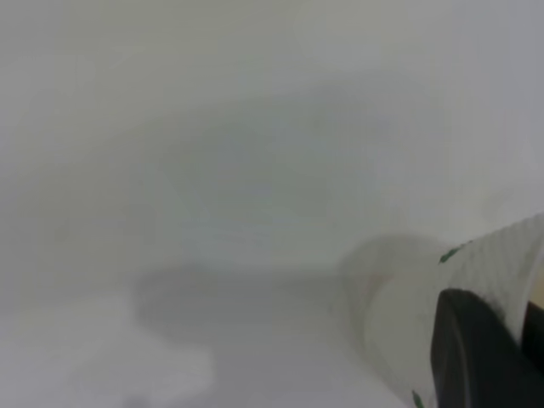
1. how far away is point <110, 94> from point <368, 391>
Measure in metres. Answer in JSON.
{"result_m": 0.193}
2. how far away is point <467, 188> from point <246, 382>
Measure in metres. Answer in JSON.
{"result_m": 0.147}
3. how far away is point <360, 329> from point <65, 195>
Measure in metres. Answer in JSON.
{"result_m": 0.155}
4. From where this photo was taken, how far away is point <368, 391>? Measure in metres. Answer in JSON.
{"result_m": 0.239}
5. In this picture, how far from the camera is point <110, 94>? Measure in metres. Answer in JSON.
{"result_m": 0.268}
